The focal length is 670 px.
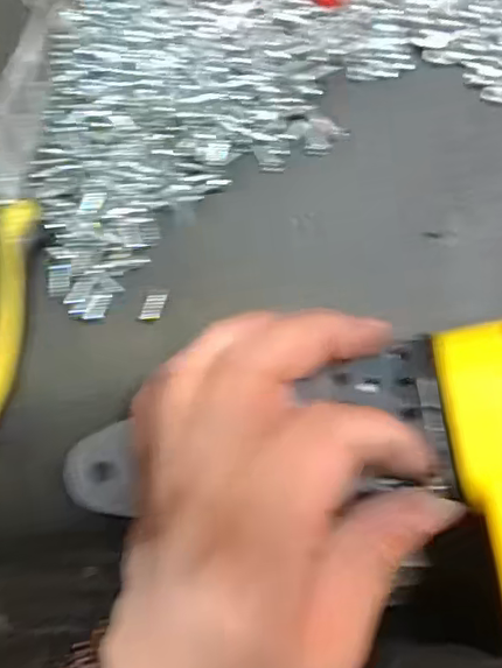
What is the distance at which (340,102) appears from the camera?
0.262m

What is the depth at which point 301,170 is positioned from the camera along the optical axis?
26.4 centimetres

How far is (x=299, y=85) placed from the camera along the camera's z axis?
26.3cm

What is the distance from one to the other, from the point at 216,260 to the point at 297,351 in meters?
0.081

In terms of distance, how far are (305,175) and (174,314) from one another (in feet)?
0.247

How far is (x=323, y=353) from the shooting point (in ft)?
0.653

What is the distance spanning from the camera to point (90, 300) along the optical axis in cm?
26.8

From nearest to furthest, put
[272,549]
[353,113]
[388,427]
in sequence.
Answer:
[272,549]
[388,427]
[353,113]

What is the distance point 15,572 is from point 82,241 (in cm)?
13.6

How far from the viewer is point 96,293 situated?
0.268 metres

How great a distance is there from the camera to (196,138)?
0.262 meters

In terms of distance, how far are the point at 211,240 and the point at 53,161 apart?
75 millimetres

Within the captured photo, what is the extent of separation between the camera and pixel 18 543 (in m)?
0.271

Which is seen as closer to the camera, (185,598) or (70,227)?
(185,598)

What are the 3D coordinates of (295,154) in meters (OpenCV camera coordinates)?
(0.018, -0.071, 0.263)

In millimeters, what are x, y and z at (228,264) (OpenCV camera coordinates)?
(-9, -28, 265)

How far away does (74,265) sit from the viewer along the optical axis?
10.65 inches

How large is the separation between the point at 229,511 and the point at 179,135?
0.152 m

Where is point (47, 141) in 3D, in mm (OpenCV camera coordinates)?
(-84, -80, 274)

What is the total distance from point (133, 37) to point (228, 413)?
0.165 m

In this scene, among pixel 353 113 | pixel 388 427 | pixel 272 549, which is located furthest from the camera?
pixel 353 113

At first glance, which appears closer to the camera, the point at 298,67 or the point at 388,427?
the point at 388,427

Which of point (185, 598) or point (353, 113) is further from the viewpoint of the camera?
point (353, 113)
